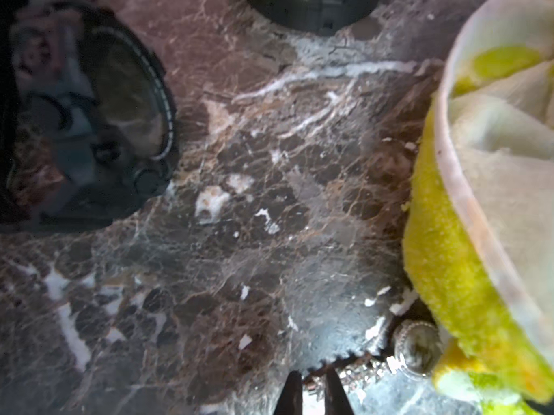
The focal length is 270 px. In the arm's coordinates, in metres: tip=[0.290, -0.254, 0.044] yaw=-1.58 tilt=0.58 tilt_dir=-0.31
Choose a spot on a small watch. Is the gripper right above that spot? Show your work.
Small watch: pixel (397, 360)
Where the gripper would land: (299, 353)
Offset right in the picture ≈ 0.048 m
Offset up in the picture ≈ -0.006 m
Picture right, in the arm's axes = (cos(yaw), sin(yaw)) = (cos(-1.58), sin(-1.58)) = (-0.009, -1.000)
Picture up, in the arm's axes = (-sin(yaw), cos(yaw)) = (1.000, -0.009)
Move = offset right × picture right + offset up × picture up = 0.048 × (-0.009, -1.000) + (-0.006) × (1.000, -0.009) = (-0.006, -0.048) m
Target = tip + move = (0.290, -0.254) + (-0.006, -0.048) = (0.284, -0.302) m
Distance to move = √((-0.006)² + (-0.048)²) = 0.048 m
Lined up (within 0.02 m)? 0.048 ≥ 0.02, so no
